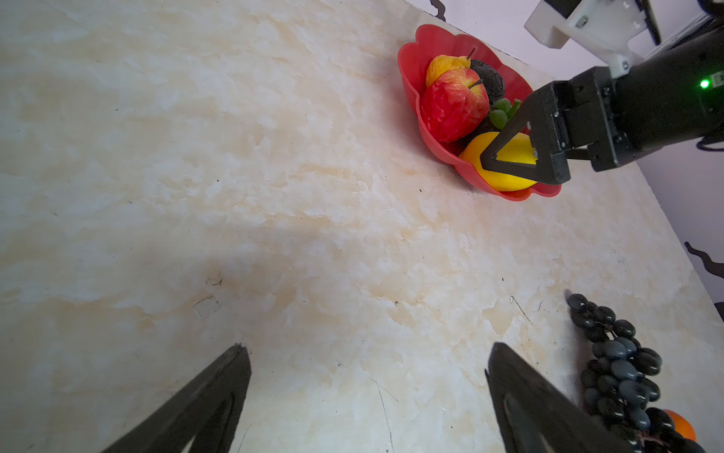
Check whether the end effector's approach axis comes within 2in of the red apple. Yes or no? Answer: No.
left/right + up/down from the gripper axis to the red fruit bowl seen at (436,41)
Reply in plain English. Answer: Go 3.7in to the right and 5.1in up.
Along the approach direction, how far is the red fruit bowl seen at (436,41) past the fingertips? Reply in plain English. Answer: 13.2in forward.
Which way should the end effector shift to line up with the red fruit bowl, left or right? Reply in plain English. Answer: Going by the photo, right.
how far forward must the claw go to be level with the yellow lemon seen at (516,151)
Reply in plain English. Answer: About 7.2in.
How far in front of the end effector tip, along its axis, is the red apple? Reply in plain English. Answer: I'd say 9.1in.
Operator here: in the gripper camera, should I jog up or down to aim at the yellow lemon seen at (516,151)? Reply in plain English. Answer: Up in the wrist-cam view.
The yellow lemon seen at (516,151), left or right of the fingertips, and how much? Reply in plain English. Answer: Something like 5.8in to the right.
